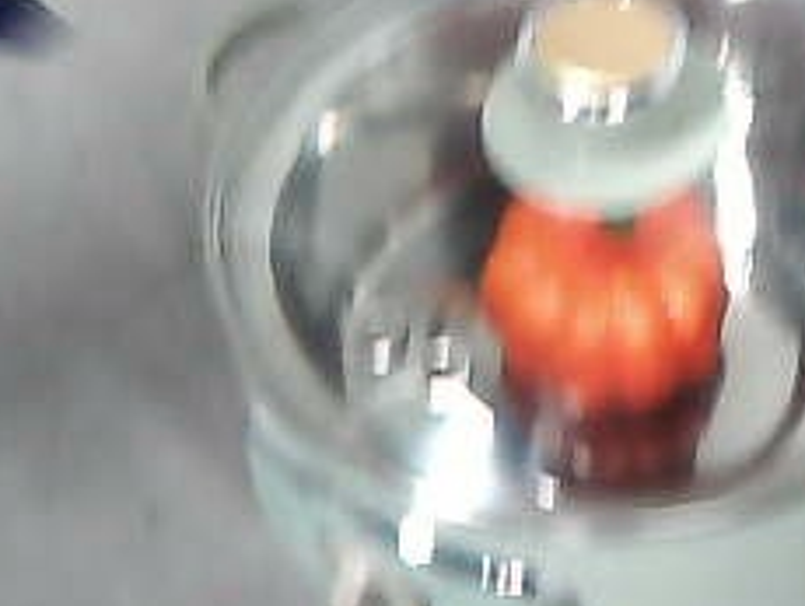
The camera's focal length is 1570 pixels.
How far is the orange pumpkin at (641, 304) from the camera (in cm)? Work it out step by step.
True size ≈ 7.7 cm
Edges: (485, 311), (726, 301)
Size in pixels = √((726 − 485)² + (311 − 301)²) = 241 px
Distance from the camera = focal length × true size ÷ size in pixels = 1570 × 7.7 ÷ 241 = 50.2 cm
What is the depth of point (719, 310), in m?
0.502
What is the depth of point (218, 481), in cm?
58.0
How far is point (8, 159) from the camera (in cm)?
67.1
